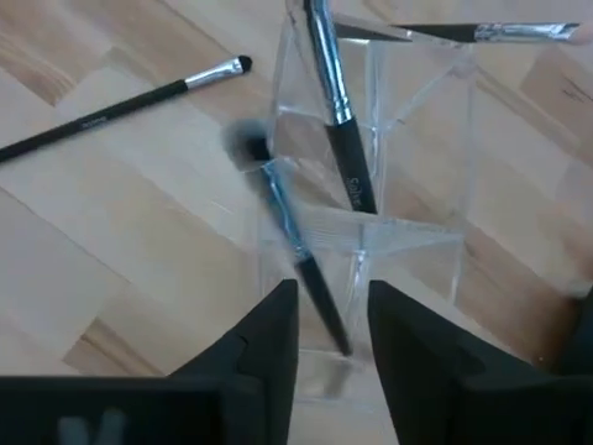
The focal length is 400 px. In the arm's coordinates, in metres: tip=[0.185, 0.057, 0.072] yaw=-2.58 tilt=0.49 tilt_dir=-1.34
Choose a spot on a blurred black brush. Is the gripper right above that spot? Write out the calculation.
Blurred black brush: at (294, 247)
Going straight down, the gripper lands at: (285, 280)
Error right in the image ≈ 0.005 m
Error up in the image ≈ 0.016 m
Image right, in the arm's axes = (cos(yaw), sin(yaw)) = (cos(-2.58), sin(-2.58)) = (-0.846, -0.533)
Image up, in the arm's axes = (-sin(yaw), cos(yaw)) = (0.533, -0.846)
Move = error right * image right + error up * image up = 0.005 * (-0.846, -0.533) + 0.016 * (0.533, -0.846) = (0.004, -0.016) m
Target = tip + move = (0.185, 0.057) + (0.004, -0.016) = (0.189, 0.041) m
Length of the move = sqrt(0.004^2 + (-0.016)^2) = 0.016 m
Lined up (within 0.02 m)? 0.016 < 0.02, so yes
